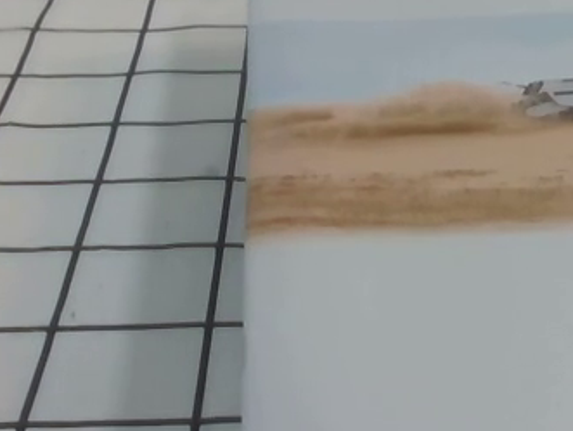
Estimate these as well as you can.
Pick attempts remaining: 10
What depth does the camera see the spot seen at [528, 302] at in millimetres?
Roughly 254 millimeters.
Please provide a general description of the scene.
A pale surface with a grid of dark lines occupies the left side of the view. On the right is a flat, pale item bearing an image of sandy ground beneath a light blue sky, with part of a grey and white object at the right edge. The lower part of this item is plain.
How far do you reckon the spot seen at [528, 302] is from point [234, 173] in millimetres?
I get 168 millimeters.
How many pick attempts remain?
10 pick attempts
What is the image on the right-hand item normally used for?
Decoration or illustration
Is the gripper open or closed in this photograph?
No gripper is visible, so its state cannot be determined.
